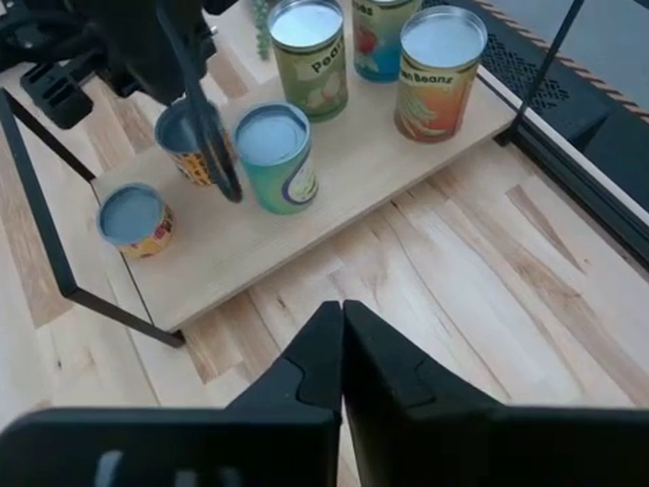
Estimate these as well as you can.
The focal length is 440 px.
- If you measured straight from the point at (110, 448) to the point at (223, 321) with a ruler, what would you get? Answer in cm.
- Roughly 40.9 cm.
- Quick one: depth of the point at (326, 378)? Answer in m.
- Roughly 0.068 m.
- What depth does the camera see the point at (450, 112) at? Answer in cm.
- Roughly 39.9 cm.
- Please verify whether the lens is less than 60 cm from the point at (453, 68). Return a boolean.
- True
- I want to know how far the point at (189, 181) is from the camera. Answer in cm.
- Roughly 44.5 cm.
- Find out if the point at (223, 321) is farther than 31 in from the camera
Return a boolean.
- False
